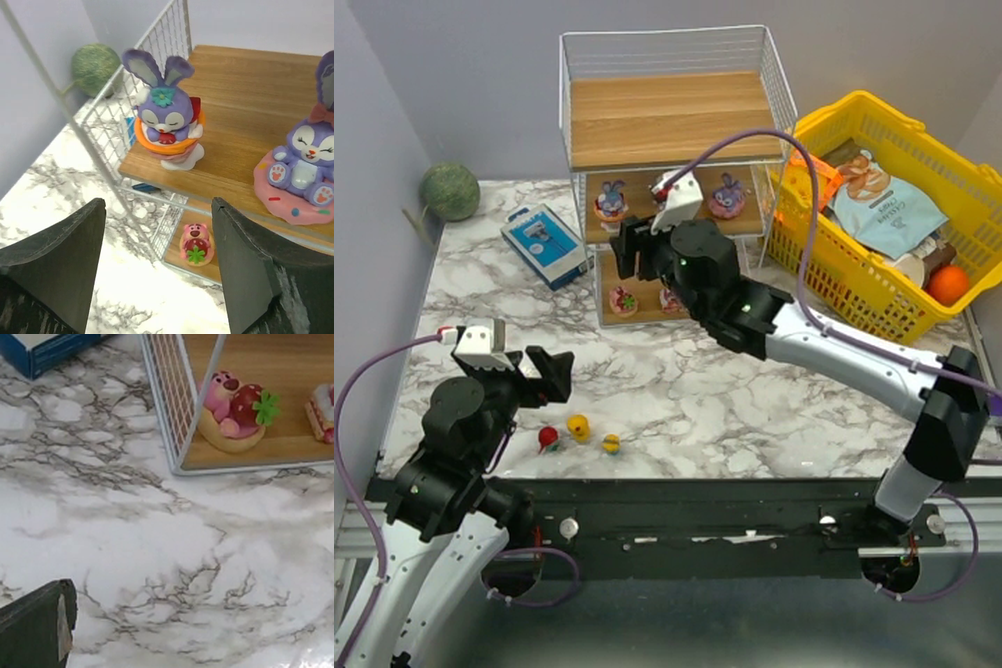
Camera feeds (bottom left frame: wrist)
Q: In this image, which is closer: the surface at <17, 635> or the surface at <270, 591>?
A: Of the surface at <17, 635> and the surface at <270, 591>, the one in front from the camera's view is the surface at <17, 635>.
Q: Length of the straight line joining the surface at <270, 591> and the surface at <22, 573>, in m? Round it.
A: The surface at <22, 573> lies at a distance from the surface at <270, 591> of about 0.17 metres.
Q: Looking at this photo, what's the depth of the surface at <105, 404>, in m? Round it.
A: From the viewpoint of this photo, the surface at <105, 404> is 0.45 metres away.
Q: If I drew a straight line from the surface at <105, 404> to the surface at <201, 549>, how long would it be, in m? Round it.
A: The surface at <201, 549> lies at a distance from the surface at <105, 404> of about 0.14 metres.
Q: distance from camera to the surface at <22, 573>, in m? Round it.
A: The distance between the lens and the surface at <22, 573> is 0.37 metres.
Q: Give me the depth of the surface at <201, 549>. In m, please. Round it.
A: The camera is separated from the surface at <201, 549> by 0.40 metres.
Q: How far does the camera sit from the surface at <32, 477>, in m? Round it.
A: The range from the camera to the surface at <32, 477> is 0.41 metres.
